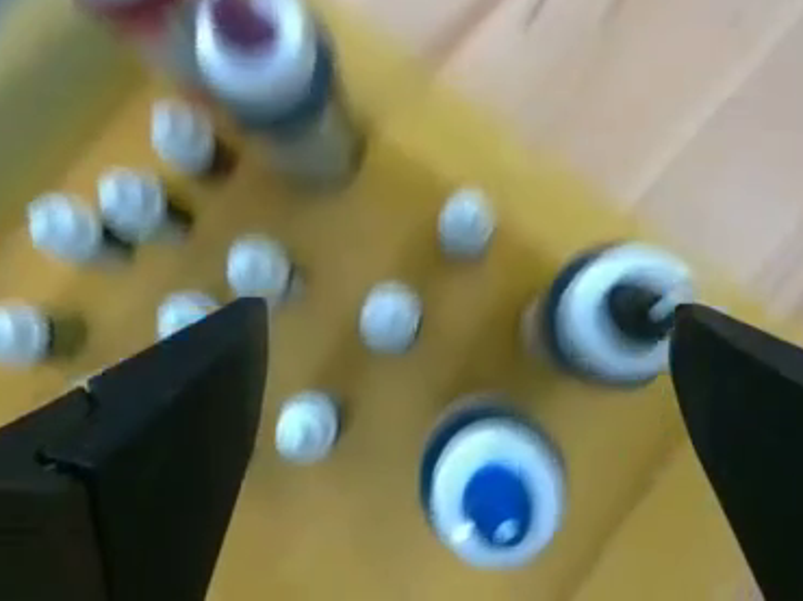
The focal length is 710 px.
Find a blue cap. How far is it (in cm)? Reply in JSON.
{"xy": [493, 484], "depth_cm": 14.4}
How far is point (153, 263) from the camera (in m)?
0.26
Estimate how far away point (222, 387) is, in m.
0.09
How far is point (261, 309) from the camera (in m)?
0.10
